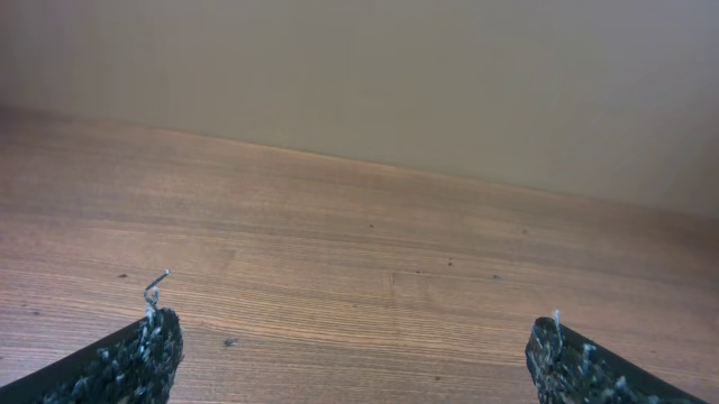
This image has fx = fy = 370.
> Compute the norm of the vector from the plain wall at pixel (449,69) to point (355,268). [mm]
357 mm.
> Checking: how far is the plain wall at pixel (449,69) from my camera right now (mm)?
558 mm.
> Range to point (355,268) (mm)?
380 mm.
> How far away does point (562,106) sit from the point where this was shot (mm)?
589 mm.
